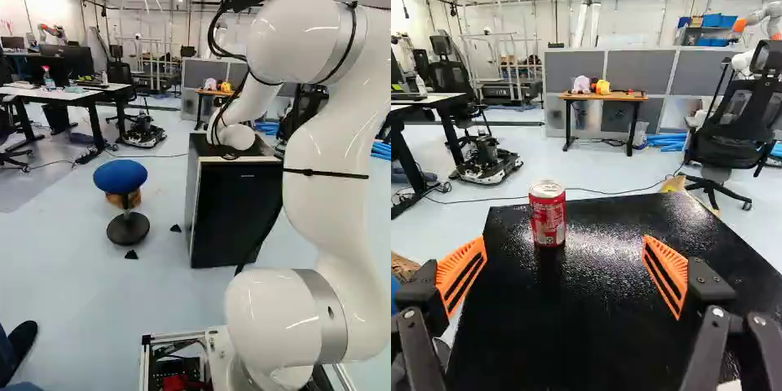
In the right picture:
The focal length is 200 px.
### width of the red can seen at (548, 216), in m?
0.053 meters

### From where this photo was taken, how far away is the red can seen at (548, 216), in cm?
30.9 centimeters

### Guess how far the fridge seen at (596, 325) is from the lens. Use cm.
24.7 centimeters

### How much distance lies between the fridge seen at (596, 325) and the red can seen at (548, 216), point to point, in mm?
156 millimeters

